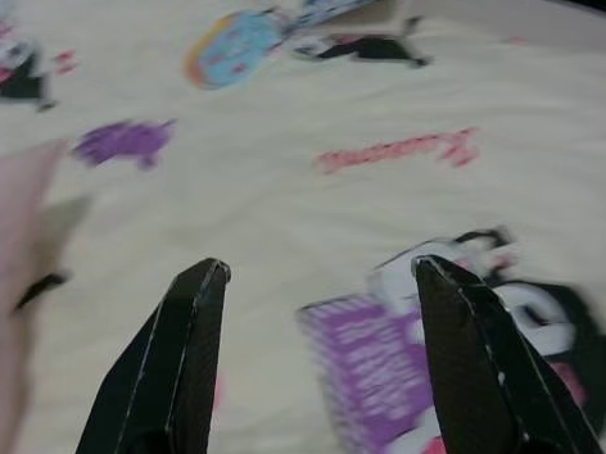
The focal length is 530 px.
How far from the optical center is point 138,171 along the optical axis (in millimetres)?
539

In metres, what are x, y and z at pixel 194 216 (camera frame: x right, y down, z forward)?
(-0.102, -0.010, 0.491)

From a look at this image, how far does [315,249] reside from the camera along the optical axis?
455 mm

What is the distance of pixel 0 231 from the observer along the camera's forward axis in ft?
1.20

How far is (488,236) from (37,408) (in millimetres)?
383

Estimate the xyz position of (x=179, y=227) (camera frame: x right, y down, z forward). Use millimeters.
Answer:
(-115, 1, 482)

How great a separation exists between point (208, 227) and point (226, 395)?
0.533 feet

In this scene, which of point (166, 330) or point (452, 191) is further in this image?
point (452, 191)

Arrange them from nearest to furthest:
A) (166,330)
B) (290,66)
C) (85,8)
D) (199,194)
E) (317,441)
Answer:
(166,330)
(317,441)
(199,194)
(290,66)
(85,8)

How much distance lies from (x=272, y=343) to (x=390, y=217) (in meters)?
0.16

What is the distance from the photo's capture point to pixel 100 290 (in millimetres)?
439

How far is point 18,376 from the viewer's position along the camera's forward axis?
1.243ft

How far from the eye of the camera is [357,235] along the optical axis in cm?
46.4

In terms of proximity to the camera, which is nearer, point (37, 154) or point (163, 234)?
point (37, 154)

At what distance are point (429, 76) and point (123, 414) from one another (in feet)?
1.85

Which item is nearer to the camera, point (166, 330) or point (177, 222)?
point (166, 330)

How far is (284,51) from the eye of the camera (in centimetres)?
64.5

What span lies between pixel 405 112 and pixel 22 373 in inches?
16.71

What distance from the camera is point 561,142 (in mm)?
505

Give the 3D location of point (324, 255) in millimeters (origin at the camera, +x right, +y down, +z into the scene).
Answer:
(18, 25, 451)

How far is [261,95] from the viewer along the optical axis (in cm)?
60.1

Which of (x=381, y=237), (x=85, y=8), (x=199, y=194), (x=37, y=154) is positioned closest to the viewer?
(x=37, y=154)

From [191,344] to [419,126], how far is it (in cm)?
48.9
